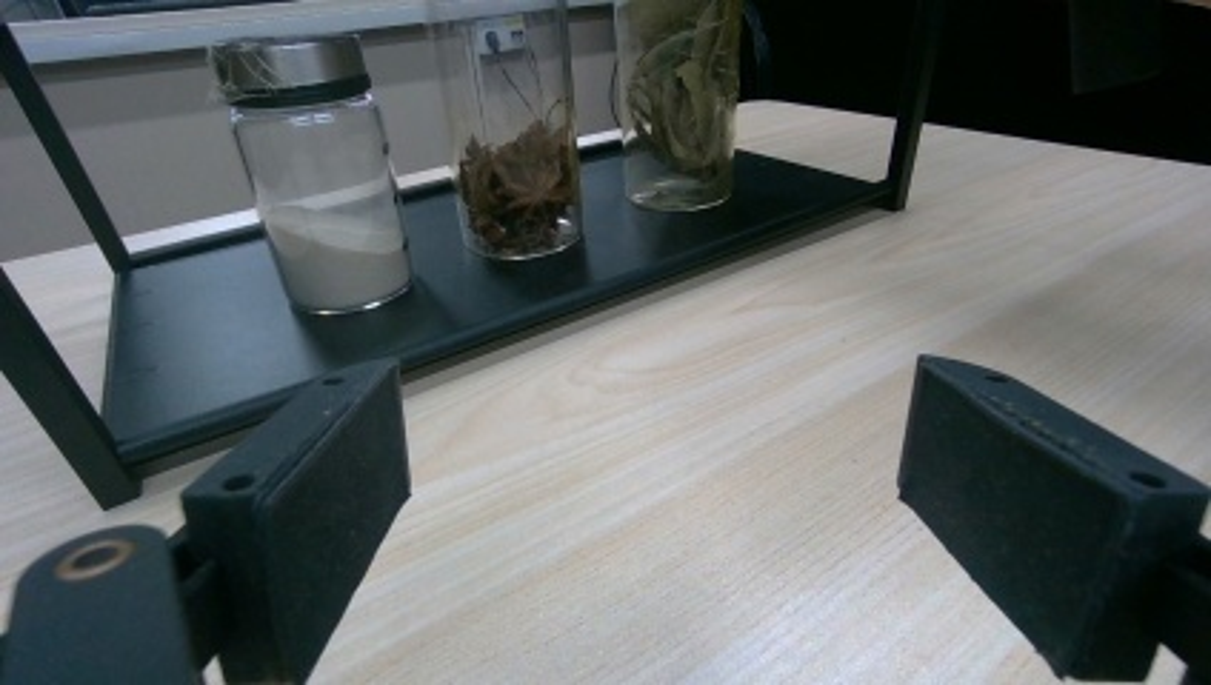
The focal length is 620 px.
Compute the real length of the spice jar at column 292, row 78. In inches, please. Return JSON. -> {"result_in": 4.2}
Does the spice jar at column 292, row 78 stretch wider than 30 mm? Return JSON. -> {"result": true}
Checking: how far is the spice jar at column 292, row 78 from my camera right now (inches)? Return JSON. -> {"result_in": 8.8}
